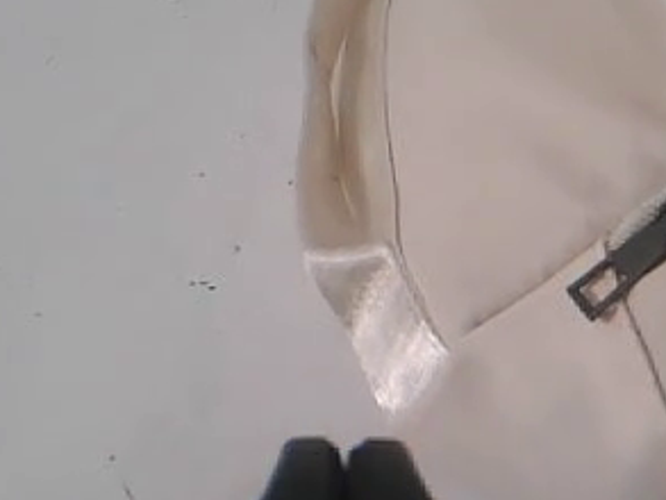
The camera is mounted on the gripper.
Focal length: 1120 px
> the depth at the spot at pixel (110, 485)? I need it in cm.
29.6 centimetres
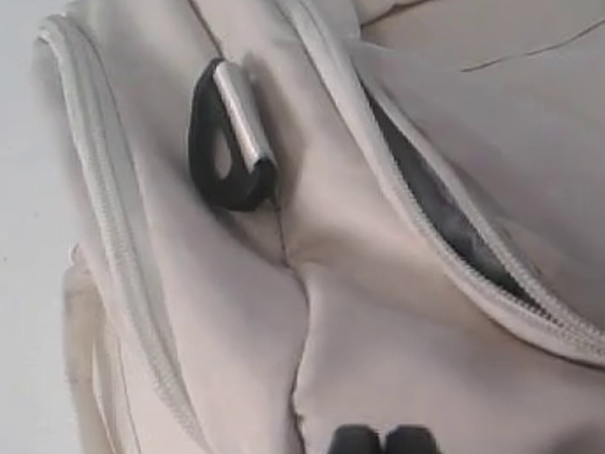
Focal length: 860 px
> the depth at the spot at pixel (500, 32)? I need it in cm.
39.8 centimetres
